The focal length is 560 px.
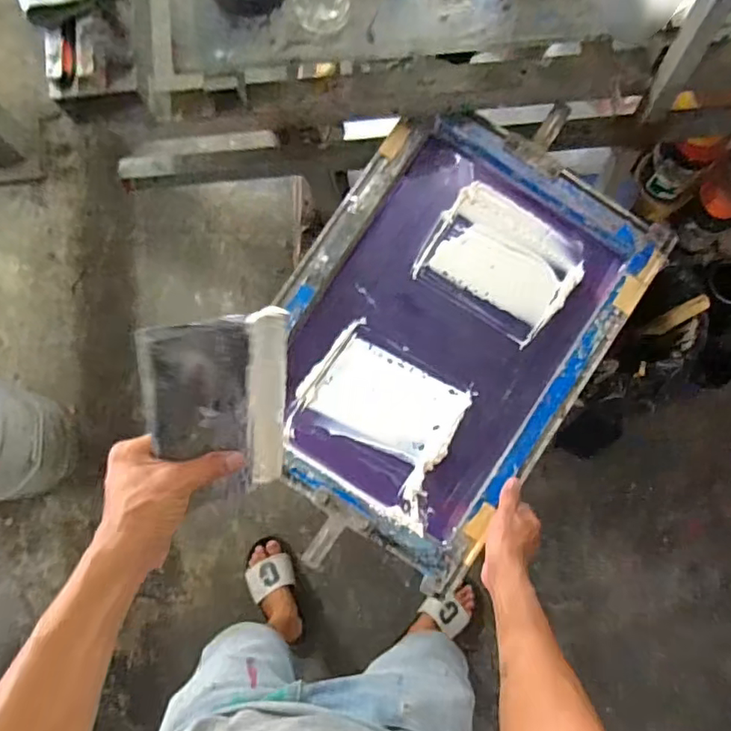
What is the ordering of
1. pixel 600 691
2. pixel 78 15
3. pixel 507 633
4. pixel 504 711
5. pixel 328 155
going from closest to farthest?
1. pixel 504 711
2. pixel 507 633
3. pixel 78 15
4. pixel 328 155
5. pixel 600 691

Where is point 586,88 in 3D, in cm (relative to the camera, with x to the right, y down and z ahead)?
(28.7, -34.9, 72.8)

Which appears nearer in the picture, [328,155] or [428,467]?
[428,467]

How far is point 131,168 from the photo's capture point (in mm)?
826

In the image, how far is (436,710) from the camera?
2.033ft

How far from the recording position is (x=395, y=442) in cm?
73.2

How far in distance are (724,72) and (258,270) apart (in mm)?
1122

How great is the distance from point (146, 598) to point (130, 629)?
74 mm

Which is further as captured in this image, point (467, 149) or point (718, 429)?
point (718, 429)

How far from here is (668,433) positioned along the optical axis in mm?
1265

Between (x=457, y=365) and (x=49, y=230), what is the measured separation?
4.235 ft

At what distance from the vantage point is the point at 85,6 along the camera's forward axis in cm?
70.5

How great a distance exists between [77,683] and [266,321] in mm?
296

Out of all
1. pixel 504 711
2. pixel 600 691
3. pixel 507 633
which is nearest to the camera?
pixel 504 711

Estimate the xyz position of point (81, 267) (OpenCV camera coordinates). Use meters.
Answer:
(-0.703, -0.231, 1.562)

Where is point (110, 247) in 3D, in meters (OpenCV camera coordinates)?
(-0.628, -0.282, 1.555)

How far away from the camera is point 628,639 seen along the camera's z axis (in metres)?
1.215

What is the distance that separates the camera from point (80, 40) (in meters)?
0.696

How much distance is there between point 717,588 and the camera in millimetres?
1204

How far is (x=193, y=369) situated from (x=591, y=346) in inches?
19.39

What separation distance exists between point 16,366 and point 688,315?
156.2 cm

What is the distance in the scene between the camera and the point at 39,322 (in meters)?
1.545

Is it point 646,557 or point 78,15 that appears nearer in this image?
point 78,15
